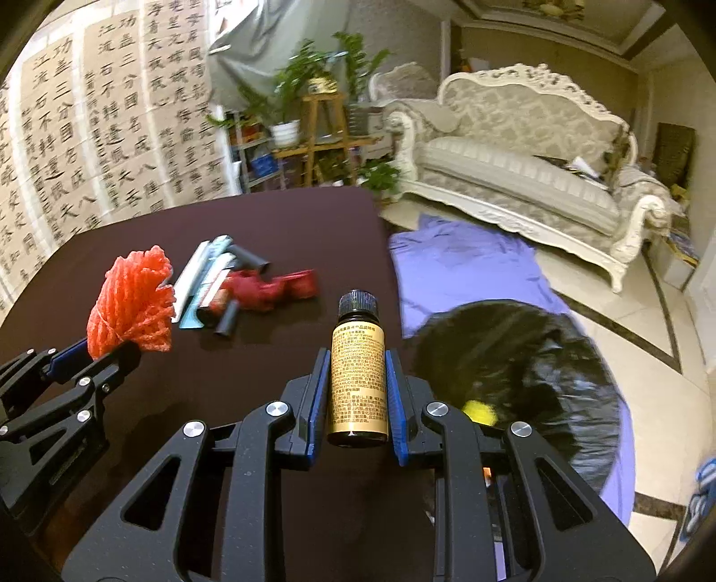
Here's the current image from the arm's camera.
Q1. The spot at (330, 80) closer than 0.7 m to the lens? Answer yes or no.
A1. No

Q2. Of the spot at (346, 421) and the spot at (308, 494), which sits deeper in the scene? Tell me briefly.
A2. The spot at (308, 494) is more distant.

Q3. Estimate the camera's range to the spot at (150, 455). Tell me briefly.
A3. It's about 0.115 m away.

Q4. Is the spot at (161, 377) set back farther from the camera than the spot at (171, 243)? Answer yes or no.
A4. No

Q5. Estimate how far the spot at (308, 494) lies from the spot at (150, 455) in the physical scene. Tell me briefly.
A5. My estimate is 0.109 m.

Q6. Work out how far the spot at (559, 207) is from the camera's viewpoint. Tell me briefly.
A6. Maybe 1.116 m.

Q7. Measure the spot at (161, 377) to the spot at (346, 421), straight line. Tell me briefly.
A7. They're about 0.164 m apart.

